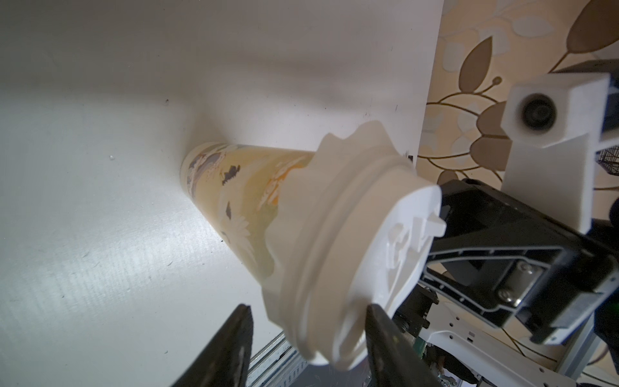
Operator: How far off is the surface at (72,311) from whoever took this picture?
Options: 267 mm | 156 mm | 91 mm
Robot: 156 mm
Operator: What is the direct line distance between the surface at (438,48) and the surface at (73,45)?
Options: 1444 mm | 3031 mm | 688 mm
Robot: 688 mm
Operator: The surface at (98,201) is how far from the camera?
Options: 152 mm | 92 mm
Robot: 152 mm
